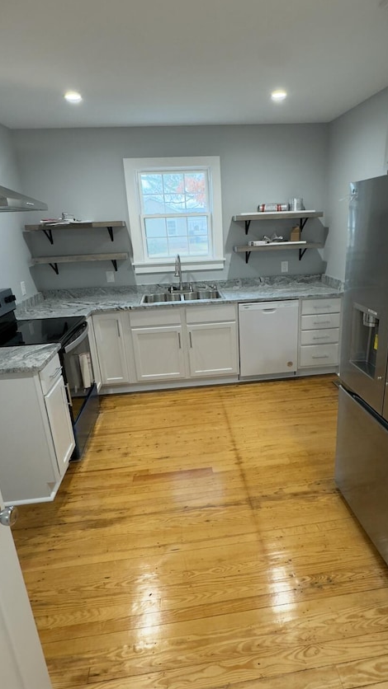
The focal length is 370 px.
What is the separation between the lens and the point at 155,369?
3.64 metres

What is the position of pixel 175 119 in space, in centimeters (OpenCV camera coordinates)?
(-16, -208, 344)

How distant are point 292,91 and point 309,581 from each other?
3166 millimetres

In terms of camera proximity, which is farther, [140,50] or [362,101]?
[362,101]

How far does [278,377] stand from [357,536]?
2.00 m

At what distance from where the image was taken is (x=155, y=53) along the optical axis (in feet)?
6.78

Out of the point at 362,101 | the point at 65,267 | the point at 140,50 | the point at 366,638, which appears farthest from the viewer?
the point at 65,267

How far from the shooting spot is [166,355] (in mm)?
3599

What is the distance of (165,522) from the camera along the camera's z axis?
210cm

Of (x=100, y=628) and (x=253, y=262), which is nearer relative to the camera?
(x=100, y=628)

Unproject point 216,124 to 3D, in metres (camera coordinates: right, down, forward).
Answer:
(0.23, -2.17, 3.63)

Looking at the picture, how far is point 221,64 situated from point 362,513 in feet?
8.78

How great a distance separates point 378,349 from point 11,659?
5.30 ft

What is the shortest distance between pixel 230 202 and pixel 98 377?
7.25 ft

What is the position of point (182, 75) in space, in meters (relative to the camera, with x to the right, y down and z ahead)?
(-0.07, -1.73, 2.38)

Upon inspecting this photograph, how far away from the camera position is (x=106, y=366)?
3578 millimetres

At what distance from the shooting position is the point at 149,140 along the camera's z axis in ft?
12.0

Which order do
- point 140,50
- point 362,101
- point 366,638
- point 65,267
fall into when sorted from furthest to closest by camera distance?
point 65,267 → point 362,101 → point 140,50 → point 366,638

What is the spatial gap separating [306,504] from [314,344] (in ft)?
6.09

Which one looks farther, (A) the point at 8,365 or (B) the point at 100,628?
(A) the point at 8,365

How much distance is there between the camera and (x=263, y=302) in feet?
11.3

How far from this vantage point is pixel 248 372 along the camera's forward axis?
3.68 m

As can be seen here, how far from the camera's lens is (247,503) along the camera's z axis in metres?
2.17
